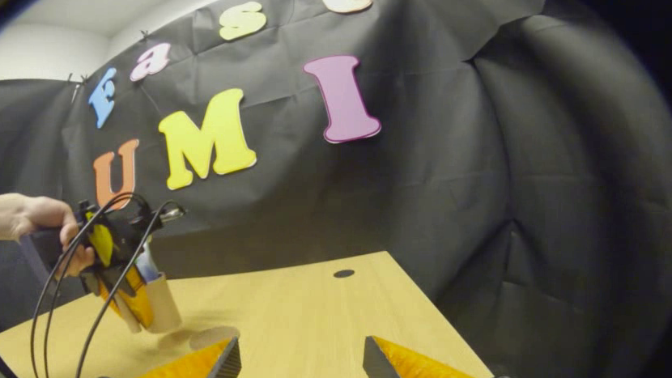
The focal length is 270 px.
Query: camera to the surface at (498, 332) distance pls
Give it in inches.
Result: roughly 24 in
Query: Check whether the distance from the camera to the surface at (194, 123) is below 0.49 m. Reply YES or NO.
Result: NO
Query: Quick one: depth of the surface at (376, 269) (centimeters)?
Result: roughly 62 cm
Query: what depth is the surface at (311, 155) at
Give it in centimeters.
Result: roughly 74 cm
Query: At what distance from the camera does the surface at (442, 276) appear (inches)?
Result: roughly 27 in
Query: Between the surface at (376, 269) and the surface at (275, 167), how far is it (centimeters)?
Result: roughly 44 cm
